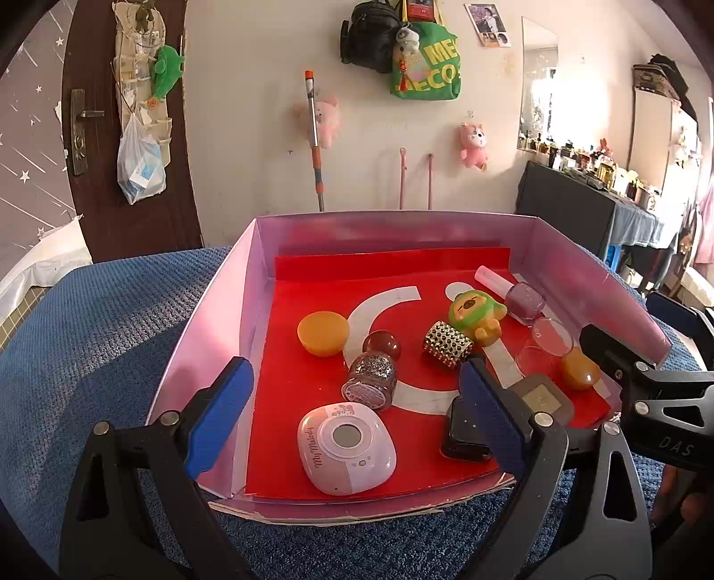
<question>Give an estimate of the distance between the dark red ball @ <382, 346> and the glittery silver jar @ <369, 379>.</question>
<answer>3.1 centimeters</answer>
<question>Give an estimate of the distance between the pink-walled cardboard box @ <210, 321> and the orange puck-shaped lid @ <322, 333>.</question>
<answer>8.0 centimeters</answer>
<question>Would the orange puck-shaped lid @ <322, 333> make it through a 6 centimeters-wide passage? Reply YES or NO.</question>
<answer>YES</answer>
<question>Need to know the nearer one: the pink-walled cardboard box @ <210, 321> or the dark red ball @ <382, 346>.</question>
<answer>the pink-walled cardboard box</answer>
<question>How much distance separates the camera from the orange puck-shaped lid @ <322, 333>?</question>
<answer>19.4 centimeters</answer>
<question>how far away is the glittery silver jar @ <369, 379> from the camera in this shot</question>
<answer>15.0 centimeters</answer>
